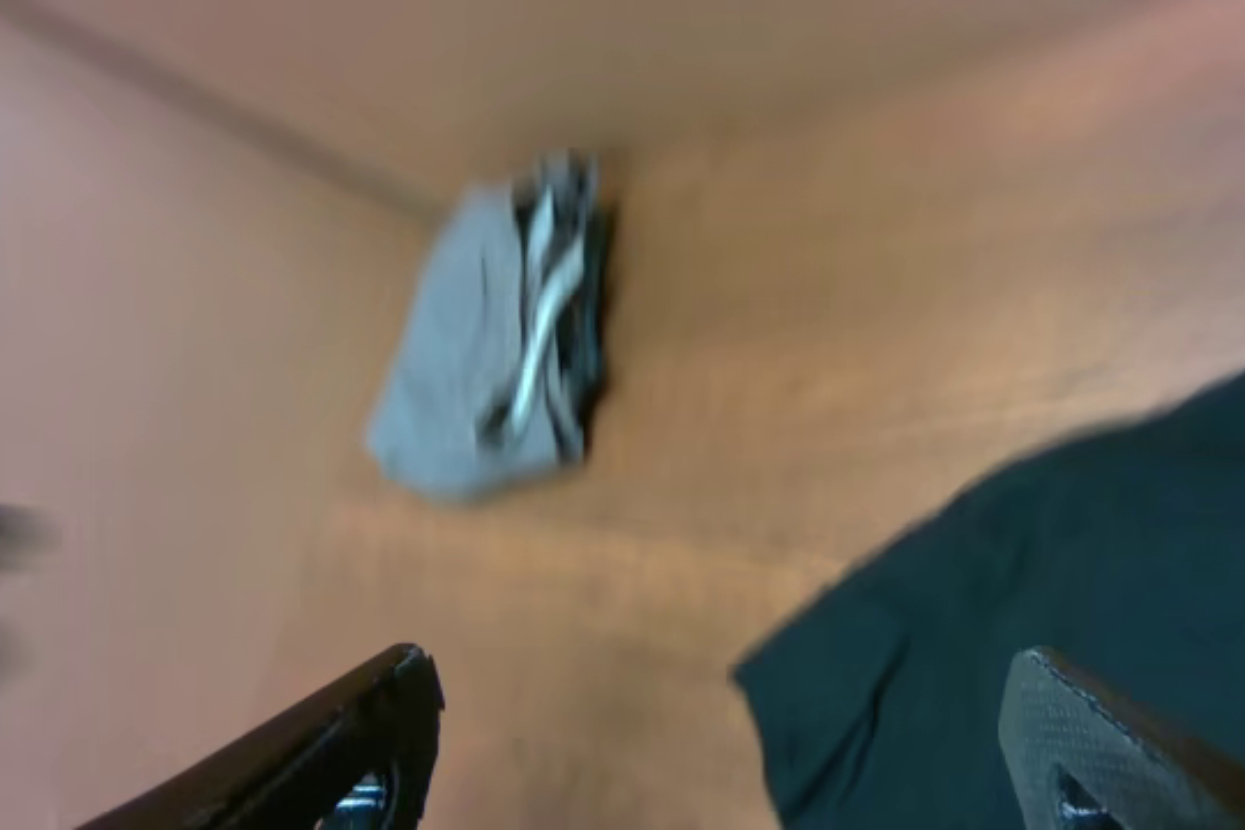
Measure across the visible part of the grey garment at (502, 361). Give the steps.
Real size ≈ 32.4 cm
Endpoints: (455, 497), (573, 162)
Size in pixels = √((573 − 455)² + (497 − 162)²) = 355 px
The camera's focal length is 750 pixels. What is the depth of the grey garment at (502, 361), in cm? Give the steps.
Distance = focal length × real size / size in pixels = 750 × 32.4 / 355 = 68.5 cm
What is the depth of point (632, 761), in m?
0.489
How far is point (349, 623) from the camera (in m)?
0.779
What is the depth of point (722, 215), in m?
0.640
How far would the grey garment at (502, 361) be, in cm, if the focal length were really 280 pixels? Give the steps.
Distance = focal length × real size / size in pixels = 280 × 32.4 / 355 = 25.6 cm
